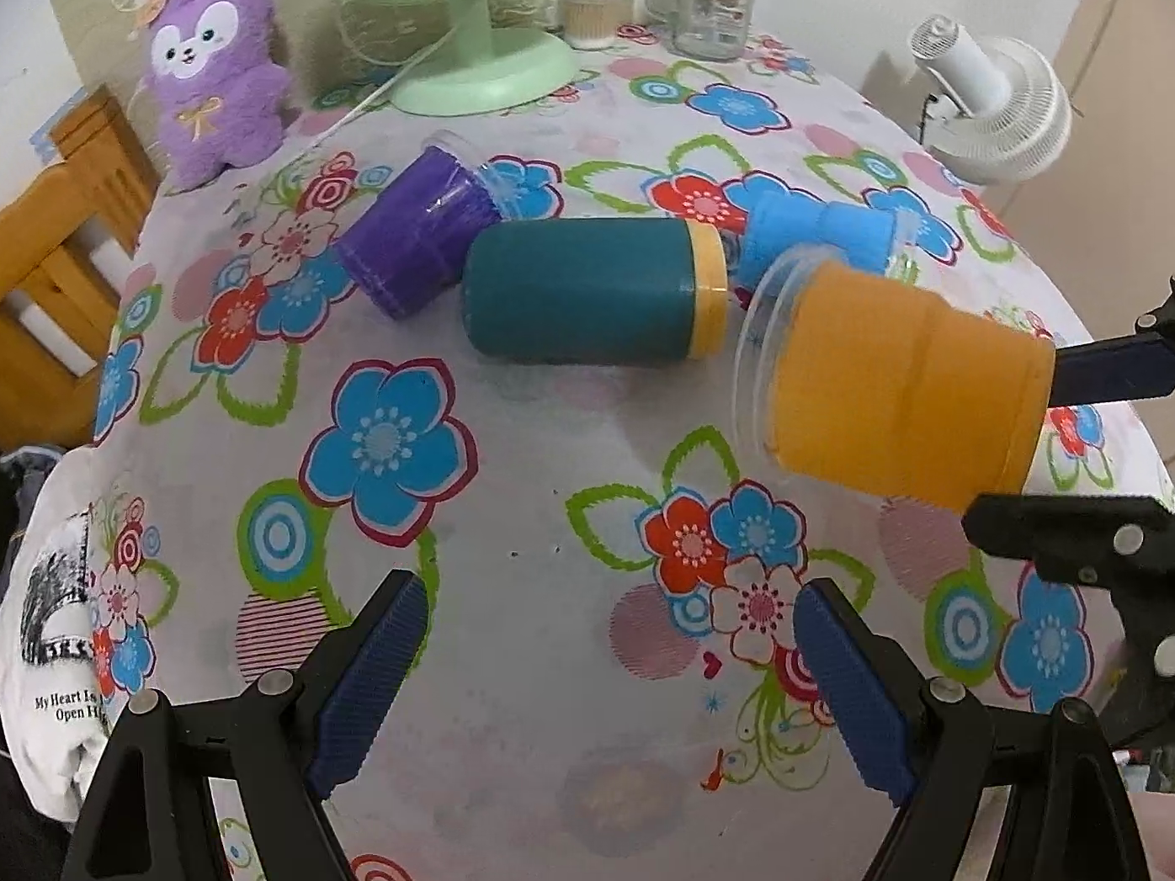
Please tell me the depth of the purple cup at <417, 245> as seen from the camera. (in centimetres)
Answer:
approx. 21.4 cm
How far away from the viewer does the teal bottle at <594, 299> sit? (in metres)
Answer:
approx. 0.201 m
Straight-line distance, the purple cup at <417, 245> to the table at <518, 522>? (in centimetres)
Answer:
approx. 13.3 cm
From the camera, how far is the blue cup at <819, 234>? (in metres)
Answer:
approx. 0.212 m
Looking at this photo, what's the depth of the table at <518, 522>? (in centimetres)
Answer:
approx. 20.7 cm
